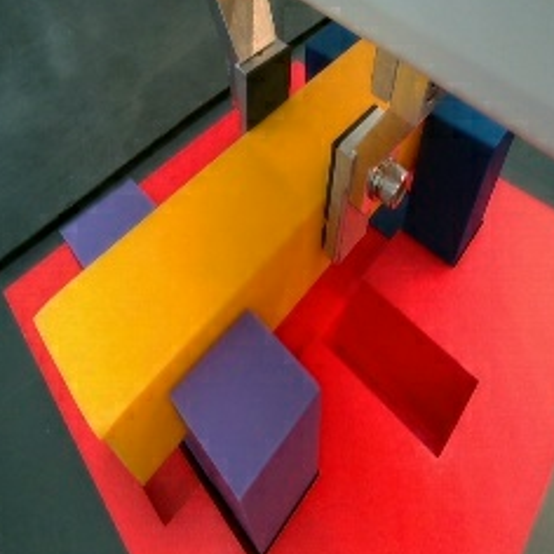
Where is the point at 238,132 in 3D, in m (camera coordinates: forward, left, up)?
(0.246, 0.026, 0.073)

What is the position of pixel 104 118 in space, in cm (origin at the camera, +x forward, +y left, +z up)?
(30.8, 14.6, 10.1)

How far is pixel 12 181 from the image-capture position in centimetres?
27.7

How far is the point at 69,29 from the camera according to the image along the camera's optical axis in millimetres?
296

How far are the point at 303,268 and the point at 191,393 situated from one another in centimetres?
5.3

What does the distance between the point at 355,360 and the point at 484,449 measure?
7.9cm

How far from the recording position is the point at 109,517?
0.615 ft

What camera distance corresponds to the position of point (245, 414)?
3.76 inches

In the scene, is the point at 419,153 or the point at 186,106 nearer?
the point at 419,153

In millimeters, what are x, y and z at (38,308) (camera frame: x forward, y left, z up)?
(185, 121, -12)

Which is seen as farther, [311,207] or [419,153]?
[419,153]

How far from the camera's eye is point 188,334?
9.7 centimetres

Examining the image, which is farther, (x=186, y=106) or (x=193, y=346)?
(x=186, y=106)

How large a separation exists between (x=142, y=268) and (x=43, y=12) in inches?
11.02

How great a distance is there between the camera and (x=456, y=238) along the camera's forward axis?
0.562 feet

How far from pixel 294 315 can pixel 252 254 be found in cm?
8.1

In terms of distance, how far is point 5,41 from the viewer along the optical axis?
0.276 metres

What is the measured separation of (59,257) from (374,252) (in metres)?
0.173

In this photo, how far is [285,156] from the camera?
0.425ft

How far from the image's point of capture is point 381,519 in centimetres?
13.2

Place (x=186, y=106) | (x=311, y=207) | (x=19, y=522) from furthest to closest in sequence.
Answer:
(x=186, y=106)
(x=19, y=522)
(x=311, y=207)

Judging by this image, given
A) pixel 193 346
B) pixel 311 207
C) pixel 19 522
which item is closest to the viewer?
pixel 193 346
